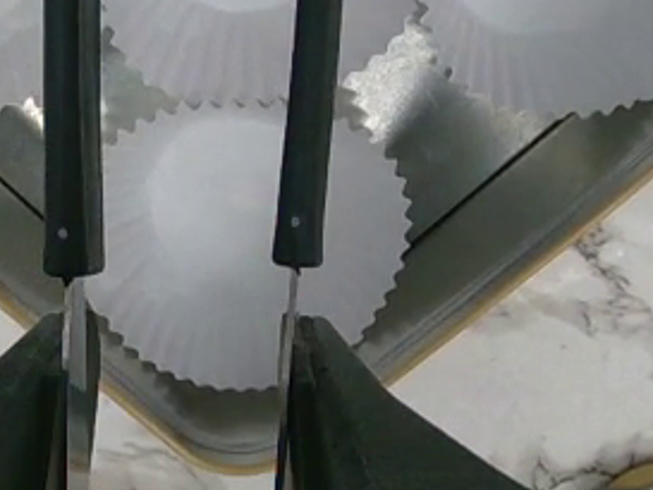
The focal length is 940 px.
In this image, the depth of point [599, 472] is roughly 0.300 m.
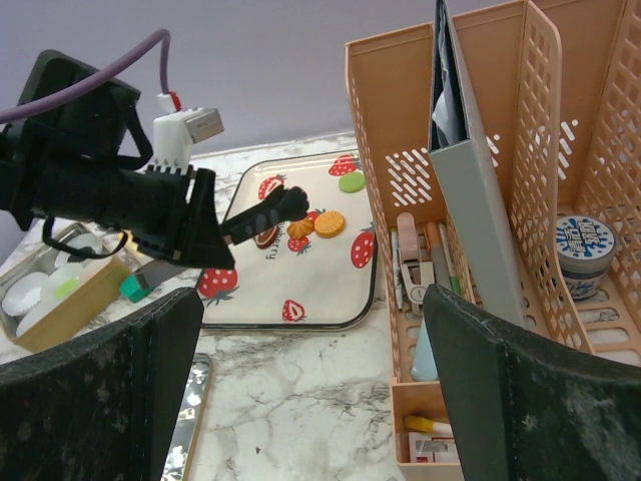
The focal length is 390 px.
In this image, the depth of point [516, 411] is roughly 0.076 m.
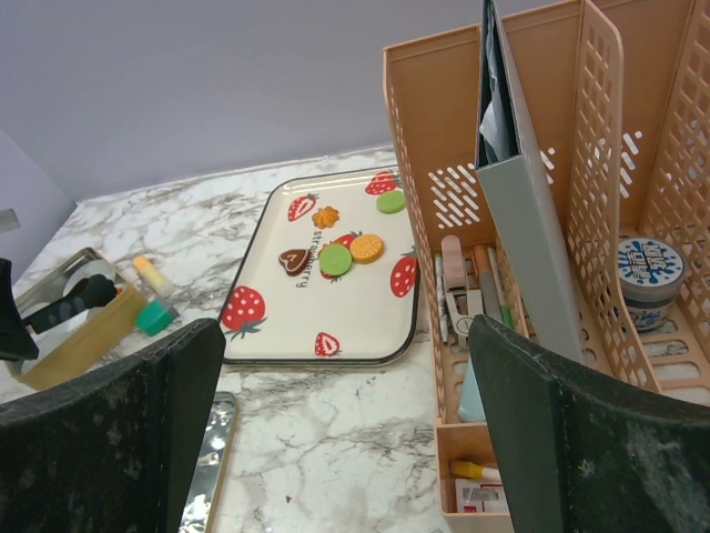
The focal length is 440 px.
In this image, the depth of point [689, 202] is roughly 0.383 m.
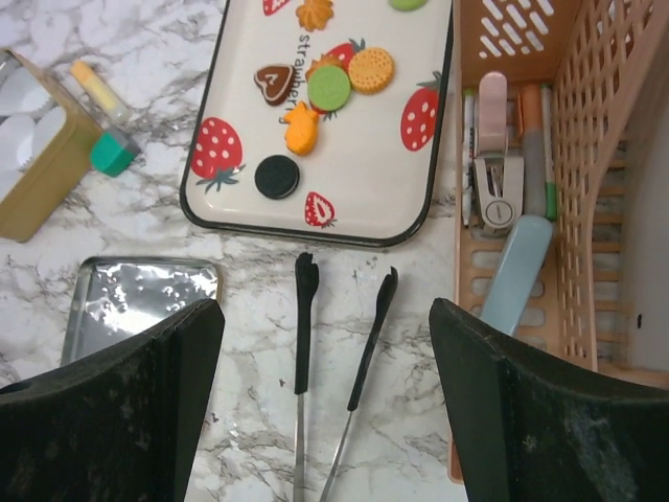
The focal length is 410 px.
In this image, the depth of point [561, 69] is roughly 0.321 m.
